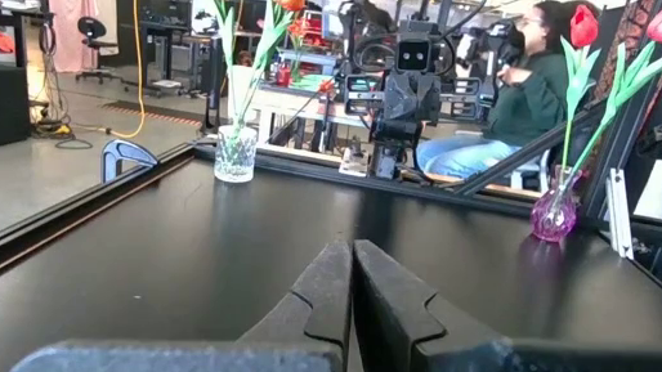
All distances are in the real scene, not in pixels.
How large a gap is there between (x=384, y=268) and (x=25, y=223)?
477 mm

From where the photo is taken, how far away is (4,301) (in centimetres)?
33.3

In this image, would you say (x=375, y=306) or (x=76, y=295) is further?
(x=76, y=295)

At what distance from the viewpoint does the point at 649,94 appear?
0.665m

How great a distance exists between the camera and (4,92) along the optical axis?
10.299 ft

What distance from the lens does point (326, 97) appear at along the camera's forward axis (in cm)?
183.6

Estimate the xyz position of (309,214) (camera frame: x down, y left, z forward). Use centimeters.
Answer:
(4.1, 3.1, 60.7)

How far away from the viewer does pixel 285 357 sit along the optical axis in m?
0.035

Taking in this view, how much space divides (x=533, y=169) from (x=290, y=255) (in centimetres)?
54.4

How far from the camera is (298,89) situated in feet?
6.344

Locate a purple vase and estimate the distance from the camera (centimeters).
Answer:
[555, 211], 63.7 centimeters

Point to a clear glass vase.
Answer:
[236, 153]

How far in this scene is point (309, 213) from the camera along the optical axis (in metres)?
0.612

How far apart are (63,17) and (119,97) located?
1.036 m

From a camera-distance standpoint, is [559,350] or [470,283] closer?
[559,350]

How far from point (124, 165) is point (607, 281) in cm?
72.2

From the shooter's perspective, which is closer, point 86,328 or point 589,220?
point 86,328

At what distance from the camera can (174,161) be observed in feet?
2.333

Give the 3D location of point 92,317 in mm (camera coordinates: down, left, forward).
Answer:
(108, 197, 333)
